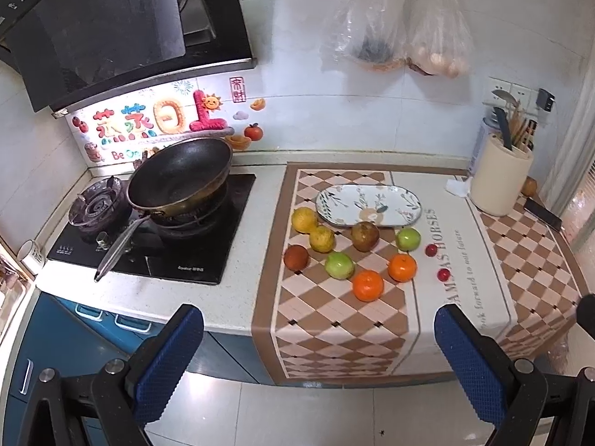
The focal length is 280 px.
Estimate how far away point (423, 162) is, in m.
0.89
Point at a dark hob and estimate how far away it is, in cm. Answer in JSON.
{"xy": [196, 258], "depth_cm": 64.5}
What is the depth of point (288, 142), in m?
0.88
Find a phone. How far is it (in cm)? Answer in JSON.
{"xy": [531, 204], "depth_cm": 74.8}
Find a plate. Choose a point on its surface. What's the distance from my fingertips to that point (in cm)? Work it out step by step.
Where the fingertips would meet: at (317, 296), depth ~ 13.1 cm
Plate: at (342, 204), depth ~ 76.2 cm
Forward = object depth - fingertip depth = 76.2 - 13.1 = 63.1 cm
Right of the fingertips ~ 6.7 cm
Down from the fingertips ~ -8.5 cm
Straight-line distance = sqrt(forward**2 + right**2 + down**2) = sqrt(63.1**2 + 6.7**2 + (-8.5)**2) = 64.0 cm
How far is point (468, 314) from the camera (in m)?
0.52
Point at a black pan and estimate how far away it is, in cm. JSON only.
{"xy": [171, 183], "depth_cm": 74.9}
